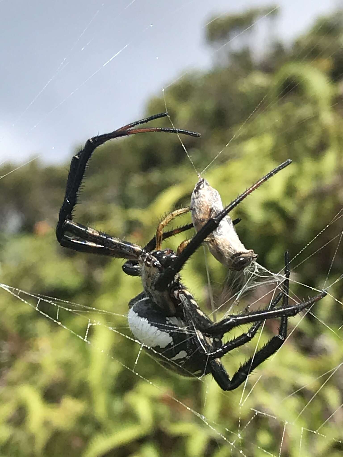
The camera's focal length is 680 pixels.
The wrapped prey at <223, 232> lies at roughly 10.8 centimetres from the camera.
The distance between the lens and the spider at <165, 289> is 11.4 centimetres.
The distance separating the wrapped prey at <223, 232> and the spider at <165, 289> is roughly 1.5 centimetres.
In this image, the depth of the surface at <236, 264> is roughly 10.6 centimetres.
